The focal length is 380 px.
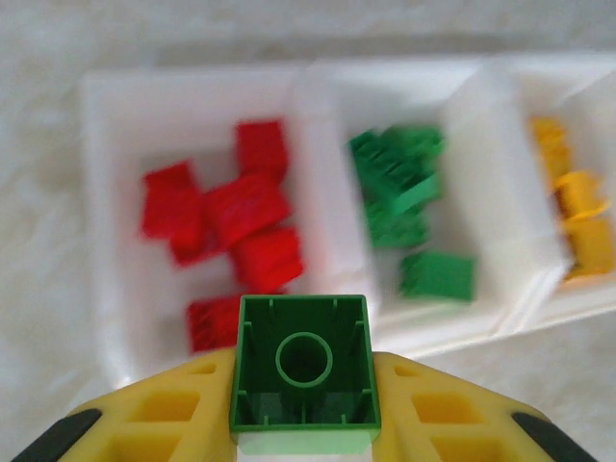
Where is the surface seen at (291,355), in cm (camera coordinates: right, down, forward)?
(-0.3, 3.1, 9.7)

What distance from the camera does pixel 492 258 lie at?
0.820 ft

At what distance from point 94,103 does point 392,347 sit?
0.696 ft

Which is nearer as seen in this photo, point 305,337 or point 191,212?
point 305,337

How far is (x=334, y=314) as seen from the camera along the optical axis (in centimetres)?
9.7

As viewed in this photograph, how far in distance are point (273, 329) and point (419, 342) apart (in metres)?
0.159

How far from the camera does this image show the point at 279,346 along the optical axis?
0.297 feet

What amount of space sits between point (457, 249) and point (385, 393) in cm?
23.6

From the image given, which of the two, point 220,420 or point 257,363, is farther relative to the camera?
point 257,363

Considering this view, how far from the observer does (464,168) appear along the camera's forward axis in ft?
0.852

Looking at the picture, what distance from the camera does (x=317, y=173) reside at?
20.3cm

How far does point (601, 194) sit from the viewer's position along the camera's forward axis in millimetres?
272

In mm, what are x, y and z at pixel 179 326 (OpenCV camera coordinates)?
(-79, 60, 245)

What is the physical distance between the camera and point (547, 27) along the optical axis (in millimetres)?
369

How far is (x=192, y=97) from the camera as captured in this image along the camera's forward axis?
21.0 cm

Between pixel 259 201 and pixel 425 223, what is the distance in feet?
0.452

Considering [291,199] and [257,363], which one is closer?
[257,363]
